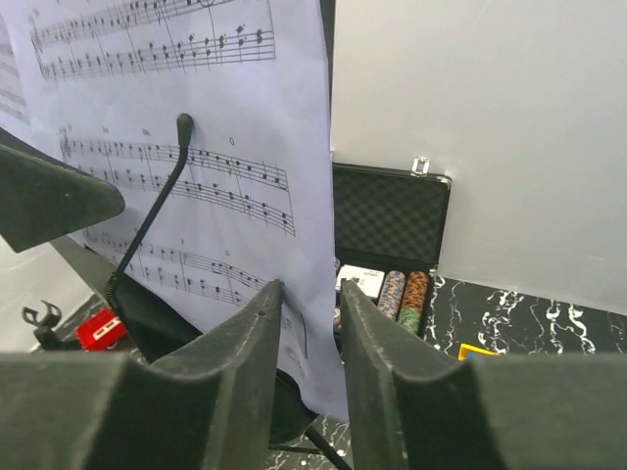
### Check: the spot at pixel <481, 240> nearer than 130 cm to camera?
yes

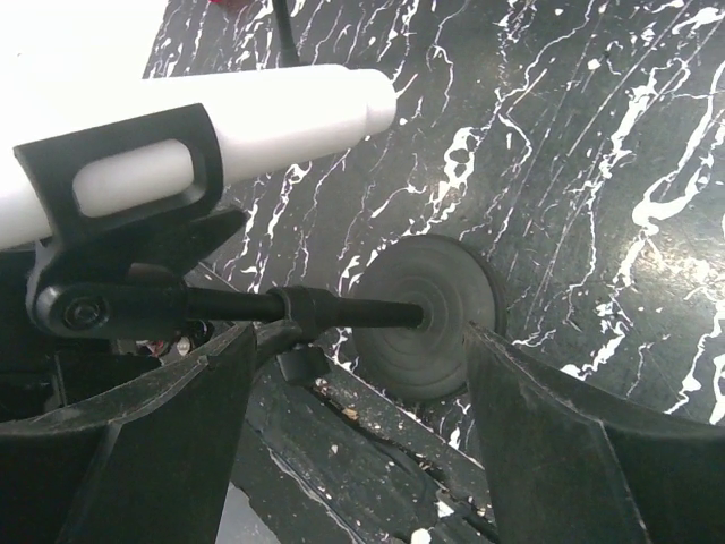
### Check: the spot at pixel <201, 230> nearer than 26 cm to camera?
yes

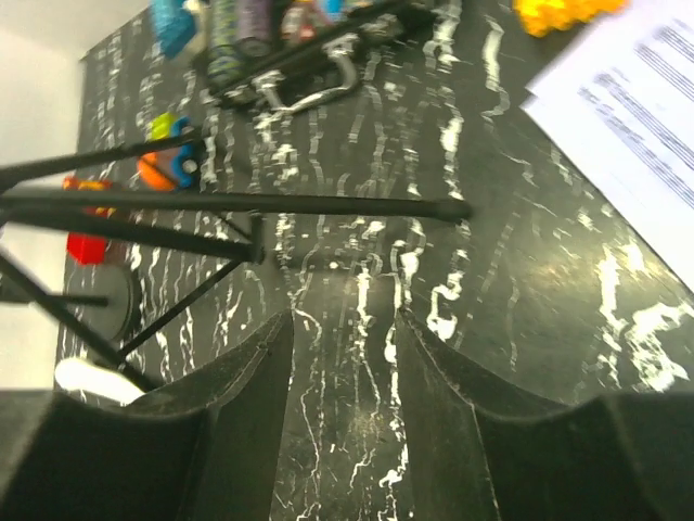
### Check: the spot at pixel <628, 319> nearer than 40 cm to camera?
yes

